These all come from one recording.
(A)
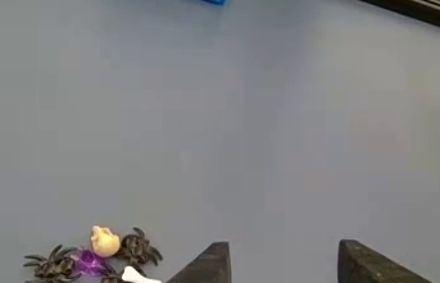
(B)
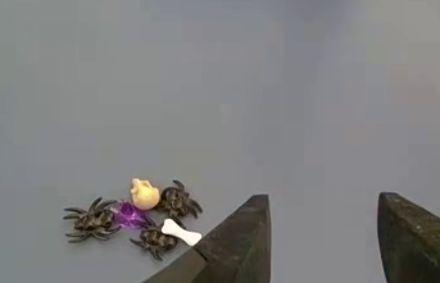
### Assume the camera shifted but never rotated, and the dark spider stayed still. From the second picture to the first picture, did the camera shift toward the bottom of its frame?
No.

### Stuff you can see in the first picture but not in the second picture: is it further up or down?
Up.

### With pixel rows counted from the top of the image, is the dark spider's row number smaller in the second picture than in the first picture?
Yes.

